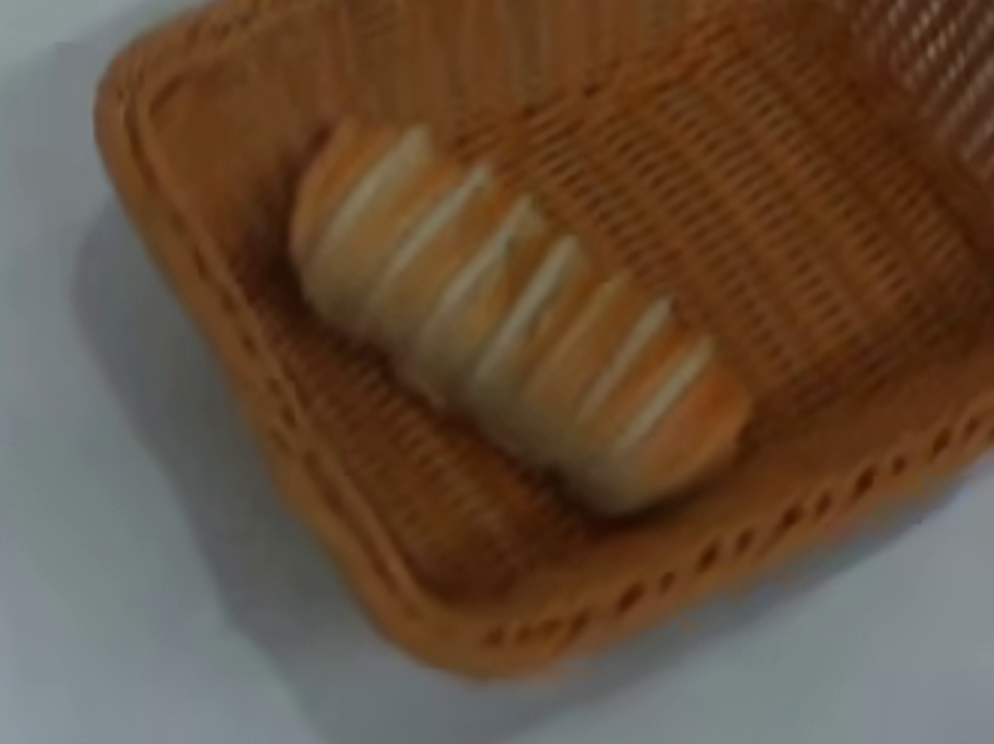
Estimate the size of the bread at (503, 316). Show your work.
Actual size ≈ 13.4 cm
Edge pixels: (307, 168), (713, 475)
Apparent size = √((713 - 307)² + (475 - 168)²) = 509 px
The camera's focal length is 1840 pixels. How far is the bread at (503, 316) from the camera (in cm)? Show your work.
Depth = focal length × actual size / apparent size = 1840 × 13.4 / 509 = 48.4 cm
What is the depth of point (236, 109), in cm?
49.5
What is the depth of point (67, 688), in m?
0.478
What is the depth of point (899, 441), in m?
0.458
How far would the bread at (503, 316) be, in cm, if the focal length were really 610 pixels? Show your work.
Depth = focal length × actual size / apparent size = 610 × 13.4 / 509 = 16.1 cm
